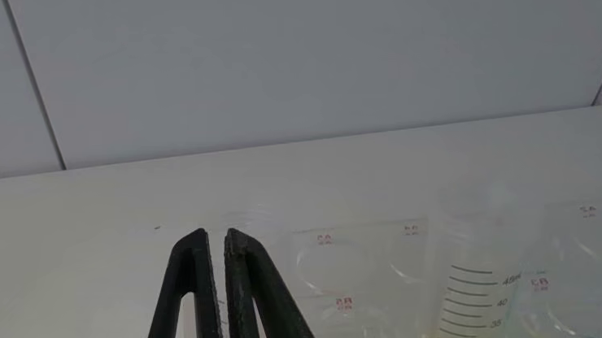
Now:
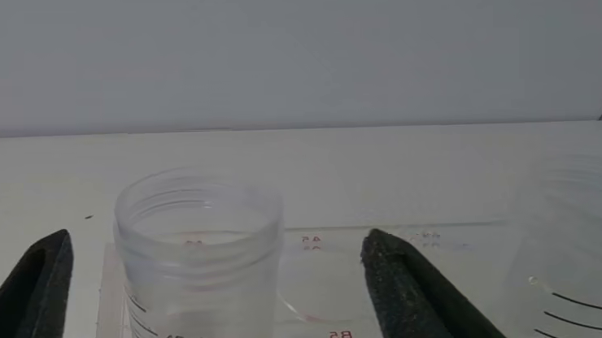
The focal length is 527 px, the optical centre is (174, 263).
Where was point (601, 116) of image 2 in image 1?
[593, 102]
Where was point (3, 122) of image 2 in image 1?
[80, 153]
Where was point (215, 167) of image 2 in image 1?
[252, 178]
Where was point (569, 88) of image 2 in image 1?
[557, 82]
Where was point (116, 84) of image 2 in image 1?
[167, 117]
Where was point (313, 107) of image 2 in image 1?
[331, 119]
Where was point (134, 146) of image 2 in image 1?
[185, 165]
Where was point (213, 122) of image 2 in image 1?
[248, 139]
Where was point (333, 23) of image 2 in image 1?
[341, 53]
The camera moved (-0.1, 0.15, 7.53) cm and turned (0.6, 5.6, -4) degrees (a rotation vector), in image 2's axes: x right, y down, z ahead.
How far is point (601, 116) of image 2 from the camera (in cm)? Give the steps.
Match in image 1: (593, 102)
Lens distortion: too large to triangulate
Depth ≈ 33.8 cm
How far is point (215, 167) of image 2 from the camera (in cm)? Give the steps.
Match in image 1: (252, 178)
Lens distortion: small
Without the rotation = (252, 178) rotated by (-0.6, -5.6, 4) degrees = (205, 188)
Shift in y = 188 - 167 = 21 px
Pixels from centre = 188 - 263 = -75 px
Depth = (focal length * move down - pixels from centre * move ahead) / shift = (527 * 0.15 - (-75) * 7.53) / 21 = (79.05 - (-564.75)) / 21 = 643.8 / 21 = 30.7 cm
